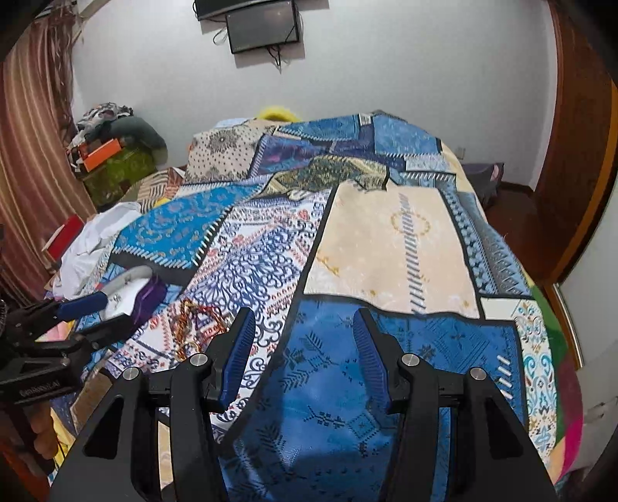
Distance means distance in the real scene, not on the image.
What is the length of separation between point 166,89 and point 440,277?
1838 mm

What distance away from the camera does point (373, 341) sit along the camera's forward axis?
88 millimetres

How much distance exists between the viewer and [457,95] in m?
1.007

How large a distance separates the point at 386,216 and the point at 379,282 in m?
0.122

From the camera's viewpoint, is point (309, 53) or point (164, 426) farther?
point (309, 53)

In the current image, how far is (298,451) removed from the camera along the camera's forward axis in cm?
9.1

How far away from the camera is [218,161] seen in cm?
59.8

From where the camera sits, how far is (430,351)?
14.1cm

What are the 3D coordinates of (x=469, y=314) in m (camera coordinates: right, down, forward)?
(0.147, 0.052, 0.166)

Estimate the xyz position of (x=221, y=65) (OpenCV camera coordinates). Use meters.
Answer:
(-0.489, -1.173, 1.061)

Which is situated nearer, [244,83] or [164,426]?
[164,426]

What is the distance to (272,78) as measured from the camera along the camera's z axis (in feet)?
3.721

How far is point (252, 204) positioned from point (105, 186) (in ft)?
5.208

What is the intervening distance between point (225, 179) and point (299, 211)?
1.284ft

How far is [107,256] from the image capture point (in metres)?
0.342

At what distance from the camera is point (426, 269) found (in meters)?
0.219

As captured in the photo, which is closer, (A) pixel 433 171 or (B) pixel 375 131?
(A) pixel 433 171
